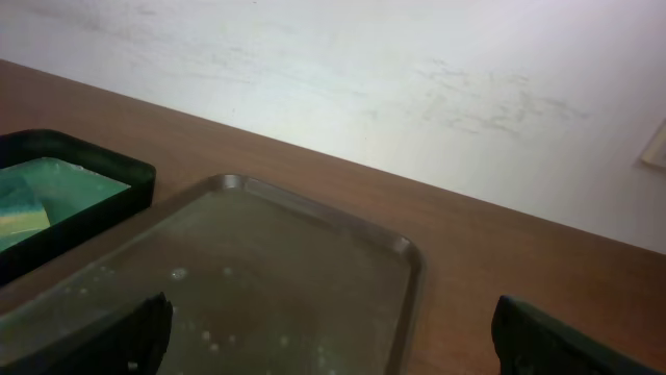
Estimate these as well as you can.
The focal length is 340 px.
tool tip to the dark tray near (287, 280) - 25.4 cm
